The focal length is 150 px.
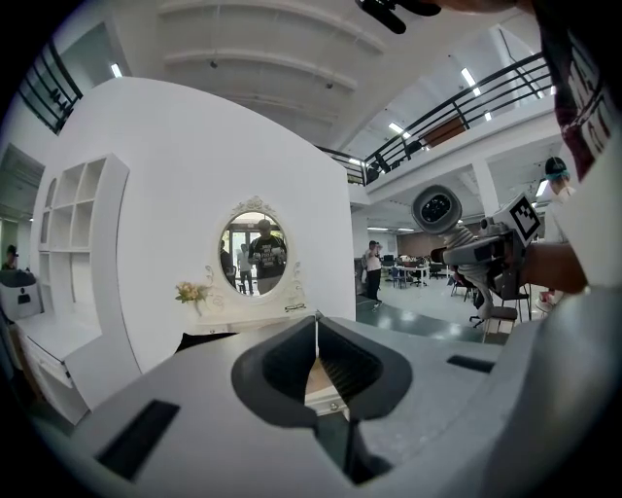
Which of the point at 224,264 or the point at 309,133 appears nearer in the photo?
the point at 224,264

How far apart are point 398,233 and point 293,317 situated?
656.7 centimetres

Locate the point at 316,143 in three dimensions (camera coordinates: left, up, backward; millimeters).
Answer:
(-120, 4014, -5001)

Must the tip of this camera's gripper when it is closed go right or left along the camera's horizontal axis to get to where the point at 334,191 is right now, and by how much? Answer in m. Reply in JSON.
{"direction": "right", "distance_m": 0.179}

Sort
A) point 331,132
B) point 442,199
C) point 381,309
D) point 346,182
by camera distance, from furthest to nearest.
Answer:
point 331,132 > point 381,309 > point 346,182 > point 442,199

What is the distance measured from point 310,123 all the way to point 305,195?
4864mm

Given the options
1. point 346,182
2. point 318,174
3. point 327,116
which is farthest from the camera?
point 327,116

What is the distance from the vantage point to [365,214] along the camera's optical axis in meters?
4.623

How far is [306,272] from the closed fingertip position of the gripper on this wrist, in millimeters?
953

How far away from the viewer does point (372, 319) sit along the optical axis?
8.215 ft

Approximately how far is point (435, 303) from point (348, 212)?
3.929 metres

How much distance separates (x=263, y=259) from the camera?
37.77 inches

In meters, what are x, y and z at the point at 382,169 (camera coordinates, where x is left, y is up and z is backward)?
(-1.863, 2.082, -3.477)

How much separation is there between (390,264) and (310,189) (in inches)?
237.15

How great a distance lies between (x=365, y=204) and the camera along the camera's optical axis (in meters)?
3.447

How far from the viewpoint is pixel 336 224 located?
1198mm

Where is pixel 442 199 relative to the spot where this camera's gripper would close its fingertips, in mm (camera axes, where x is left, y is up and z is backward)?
(-166, 117, -44)

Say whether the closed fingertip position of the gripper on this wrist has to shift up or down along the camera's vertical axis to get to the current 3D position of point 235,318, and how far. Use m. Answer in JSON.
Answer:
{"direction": "down", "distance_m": 0.380}

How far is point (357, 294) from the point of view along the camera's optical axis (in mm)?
4034

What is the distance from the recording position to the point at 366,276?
409.1 centimetres

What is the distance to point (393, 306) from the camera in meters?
3.057

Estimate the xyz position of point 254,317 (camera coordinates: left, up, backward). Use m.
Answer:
(0.359, -0.431, -0.807)

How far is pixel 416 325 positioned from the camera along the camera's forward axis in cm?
210.4

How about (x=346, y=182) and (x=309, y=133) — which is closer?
(x=346, y=182)

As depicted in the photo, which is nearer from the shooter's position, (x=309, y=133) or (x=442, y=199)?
(x=442, y=199)

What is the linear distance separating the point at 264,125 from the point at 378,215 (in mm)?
4614

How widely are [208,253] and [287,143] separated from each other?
1.034 m
